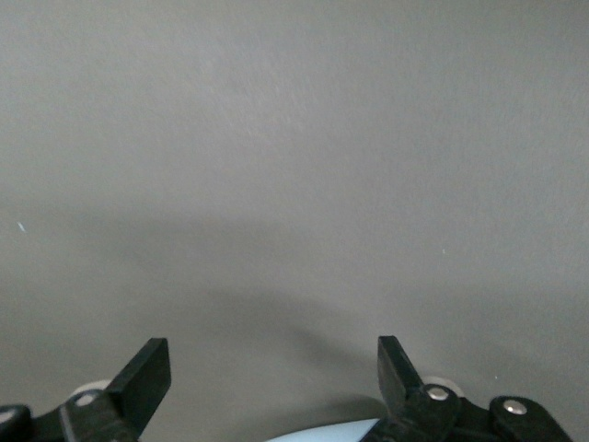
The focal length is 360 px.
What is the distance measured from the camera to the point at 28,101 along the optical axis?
0.951 feet

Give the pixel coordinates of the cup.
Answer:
[330, 433]

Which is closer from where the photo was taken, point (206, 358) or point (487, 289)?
point (487, 289)

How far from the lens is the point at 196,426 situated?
10.86 inches

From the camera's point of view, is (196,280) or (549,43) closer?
(549,43)

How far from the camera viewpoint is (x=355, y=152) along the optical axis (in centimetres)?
22.7

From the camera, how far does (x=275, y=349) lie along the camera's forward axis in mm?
253

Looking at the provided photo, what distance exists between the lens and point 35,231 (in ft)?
0.98

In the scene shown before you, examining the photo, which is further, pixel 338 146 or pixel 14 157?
pixel 14 157

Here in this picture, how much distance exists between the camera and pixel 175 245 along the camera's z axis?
10.50 inches

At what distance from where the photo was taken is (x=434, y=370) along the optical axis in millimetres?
226

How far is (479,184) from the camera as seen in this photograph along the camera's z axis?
0.21 meters

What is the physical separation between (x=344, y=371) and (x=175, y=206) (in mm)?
168

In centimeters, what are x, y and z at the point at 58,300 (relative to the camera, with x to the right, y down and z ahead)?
(-20.3, 6.4, 30.0)

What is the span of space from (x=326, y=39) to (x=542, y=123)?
137 millimetres

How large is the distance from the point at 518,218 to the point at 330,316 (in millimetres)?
129

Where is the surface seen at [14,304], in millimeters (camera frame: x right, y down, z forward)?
(-251, 70, 313)

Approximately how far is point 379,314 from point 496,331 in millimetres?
70
